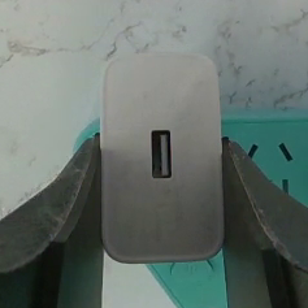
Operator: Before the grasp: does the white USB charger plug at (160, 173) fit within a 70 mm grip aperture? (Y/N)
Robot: Y
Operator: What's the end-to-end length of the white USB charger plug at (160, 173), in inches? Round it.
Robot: Probably 2 in.
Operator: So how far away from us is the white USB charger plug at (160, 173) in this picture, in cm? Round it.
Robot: It's roughly 14 cm from the lens.
